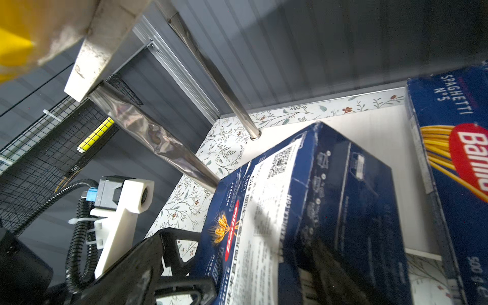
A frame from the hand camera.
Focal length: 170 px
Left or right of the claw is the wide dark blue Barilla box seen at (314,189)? The wide dark blue Barilla box seen at (314,189)? right.
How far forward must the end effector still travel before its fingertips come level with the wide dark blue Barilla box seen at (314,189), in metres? 0.010 metres ahead.
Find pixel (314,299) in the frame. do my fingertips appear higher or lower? The fingertips are higher in the frame.
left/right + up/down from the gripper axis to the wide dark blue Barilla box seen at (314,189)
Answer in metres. The alignment correction needed for the wide dark blue Barilla box seen at (314,189) in the gripper frame is 0.043 metres to the right and 0.028 metres up.
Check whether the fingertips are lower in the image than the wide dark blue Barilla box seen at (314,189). Yes.
